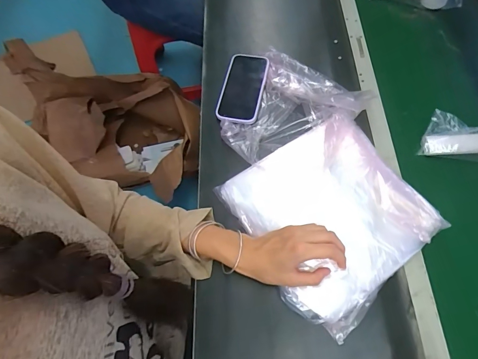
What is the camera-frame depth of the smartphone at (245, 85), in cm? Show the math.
Edge pixels: (250, 55), (234, 122)
True span parallel to the image plane ≈ 13.0 cm
Apparent span = √((250 - 234)² + (122 - 55)²) = 69 px
Focal length ≈ 310 px
Distance = focal length × true span / apparent span = 310 × 13.0 / 69 = 58.4 cm
